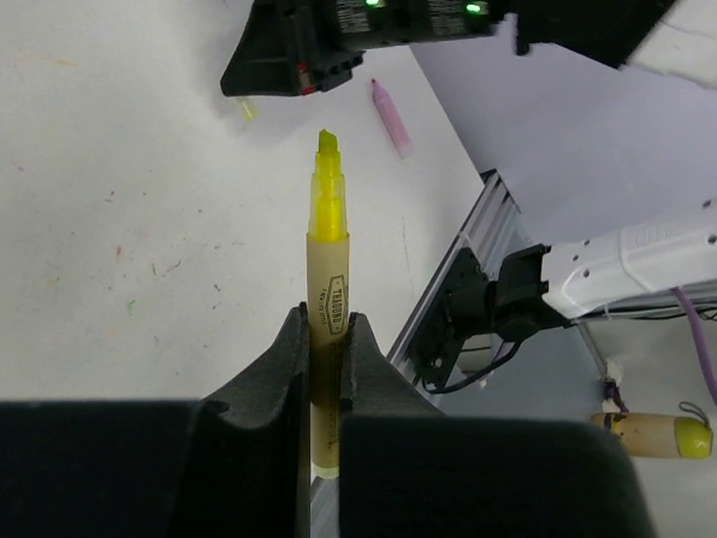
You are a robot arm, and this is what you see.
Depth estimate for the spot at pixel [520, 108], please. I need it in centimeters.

68.6 cm.

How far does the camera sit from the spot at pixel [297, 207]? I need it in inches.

17.8 in.

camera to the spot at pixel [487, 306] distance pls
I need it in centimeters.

53.8 cm.

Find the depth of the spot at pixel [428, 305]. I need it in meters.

0.566 m.

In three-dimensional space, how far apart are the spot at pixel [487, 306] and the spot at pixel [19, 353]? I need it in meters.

0.437 m.

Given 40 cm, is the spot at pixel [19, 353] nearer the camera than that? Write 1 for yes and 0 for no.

1

